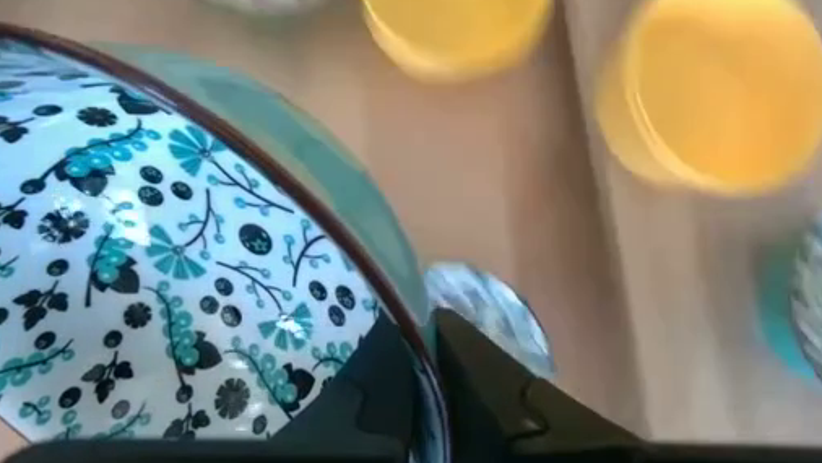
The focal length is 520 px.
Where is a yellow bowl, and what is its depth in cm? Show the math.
Location: (457, 13)
Opposite edges: (366, 21), (546, 21)
Apparent size = 546 − 366 = 180 px
Physical size ≈ 11.9 cm
Depth = focal length × physical size ÷ apparent size = 520 × 11.9 ÷ 180 = 34.4 cm
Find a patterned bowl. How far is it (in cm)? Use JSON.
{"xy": [142, 273], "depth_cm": 14.7}
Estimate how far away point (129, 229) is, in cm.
14.3
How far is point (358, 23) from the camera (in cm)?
33.5
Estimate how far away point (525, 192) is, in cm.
34.4
